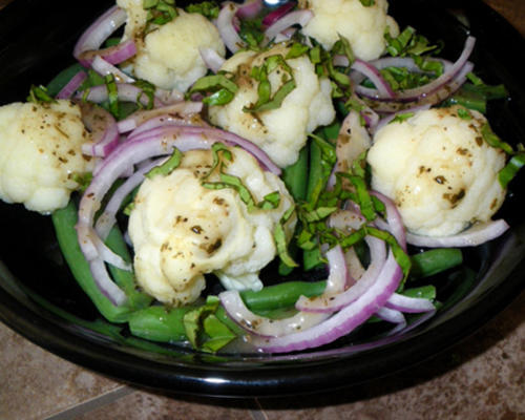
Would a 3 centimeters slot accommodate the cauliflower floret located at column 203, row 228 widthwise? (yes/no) No.
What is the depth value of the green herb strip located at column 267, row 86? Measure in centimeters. 32.4 centimeters.
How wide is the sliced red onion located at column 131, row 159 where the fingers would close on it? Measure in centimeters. 0.7 centimeters.
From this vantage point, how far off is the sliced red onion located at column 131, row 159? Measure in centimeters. 32.0 centimeters.
